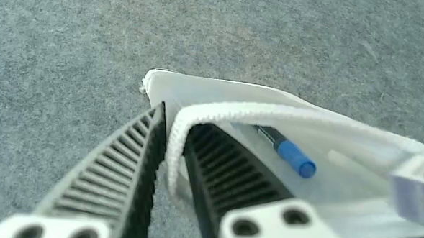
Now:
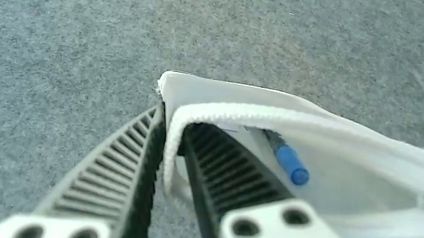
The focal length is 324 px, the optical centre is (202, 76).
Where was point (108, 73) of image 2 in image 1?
[61, 84]
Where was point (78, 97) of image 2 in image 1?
[31, 112]
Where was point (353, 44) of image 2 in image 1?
[304, 23]
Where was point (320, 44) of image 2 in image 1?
[272, 27]
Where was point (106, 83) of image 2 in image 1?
[60, 94]
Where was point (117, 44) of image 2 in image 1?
[67, 52]
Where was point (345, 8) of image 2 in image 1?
out of view
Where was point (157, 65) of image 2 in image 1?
[111, 69]
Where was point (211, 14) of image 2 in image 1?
[161, 11]
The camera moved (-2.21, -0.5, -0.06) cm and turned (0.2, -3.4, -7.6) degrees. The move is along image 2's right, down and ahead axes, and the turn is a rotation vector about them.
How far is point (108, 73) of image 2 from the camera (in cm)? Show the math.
Match in image 1: (61, 84)
Lens distortion: small
Corrected for the turn = (61, 84) rotated by (-0.2, 3.4, 7.6) degrees = (83, 68)
Disparity in x = 83 - 108 = -25 px
Pixels from centre = 83 - 202 = -119 px
Depth = (focal length * move right - pixels from centre * move ahead) / disparity = (324 * (-2.21) - (-119) * (-0.06)) / (-25) = (-716.04 - 7.14) / (-25) = -723.18 / (-25) = 28.9 cm
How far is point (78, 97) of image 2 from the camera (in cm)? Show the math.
Match in image 1: (31, 112)
Lens distortion: small
Corrected for the turn = (31, 112) rotated by (-0.2, 3.4, 7.6) degrees = (52, 91)
Disparity in x = 52 - 78 = -26 px
Pixels from centre = 52 - 202 = -150 px
Depth = (focal length * move right - pixels from centre * move ahead) / disparity = (324 * (-2.21) - (-150) * (-0.06)) / (-26) = (-716.04 - 9) / (-26) = -725.04 / (-26) = 27.9 cm
